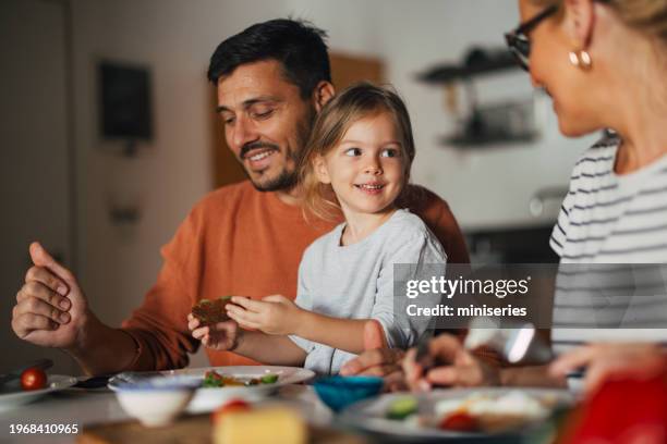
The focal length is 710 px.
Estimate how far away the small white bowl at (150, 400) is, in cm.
84.6
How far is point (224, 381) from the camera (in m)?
1.12
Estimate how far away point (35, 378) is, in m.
1.20
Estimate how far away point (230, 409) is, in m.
0.75
